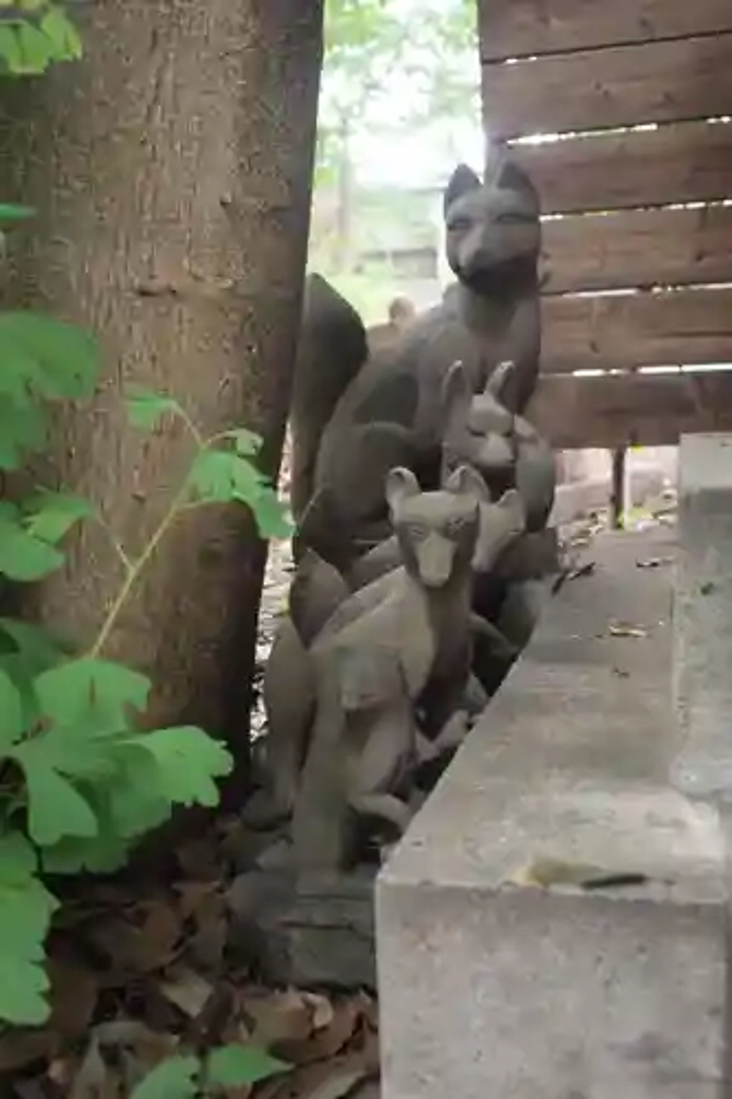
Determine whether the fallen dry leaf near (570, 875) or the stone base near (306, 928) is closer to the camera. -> the fallen dry leaf
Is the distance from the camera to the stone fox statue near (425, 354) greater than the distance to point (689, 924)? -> yep
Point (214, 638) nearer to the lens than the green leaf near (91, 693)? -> nope
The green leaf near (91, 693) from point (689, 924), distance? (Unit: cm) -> 40.1 centimetres
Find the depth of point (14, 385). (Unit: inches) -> 58.2 inches
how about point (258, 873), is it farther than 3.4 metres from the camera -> nope
